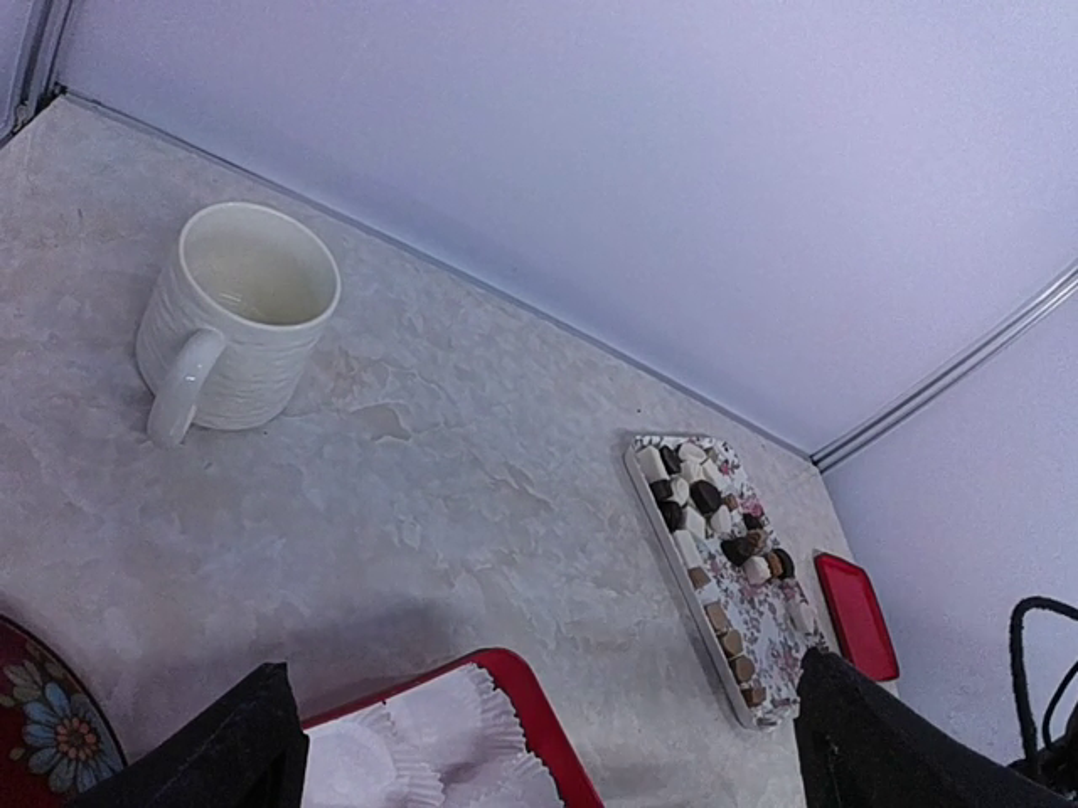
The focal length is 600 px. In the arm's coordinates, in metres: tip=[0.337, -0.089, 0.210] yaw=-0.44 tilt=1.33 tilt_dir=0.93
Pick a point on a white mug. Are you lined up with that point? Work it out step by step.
White mug: at (245, 298)
Spot straight below the gripper: (255, 782)
Gap right in the image ≈ -0.089 m
Gap up in the image ≈ 0.240 m
Image right, in the arm's axes = (cos(yaw), sin(yaw)) = (cos(-0.44), sin(-0.44)) = (0.905, -0.426)
Image up, in the arm's axes = (-sin(yaw), cos(yaw)) = (0.426, 0.905)
Move = gap right × image right + gap up × image up = -0.089 × (0.905, -0.426) + 0.240 × (0.426, 0.905) = (0.022, 0.255) m
New position = tip + move = (0.337, -0.089) + (0.022, 0.255) = (0.359, 0.166) m
Distance to move = √(0.022² + 0.255²) = 0.256 m
Lined up (within 0.02 m)? 0.256 ≥ 0.02, so no
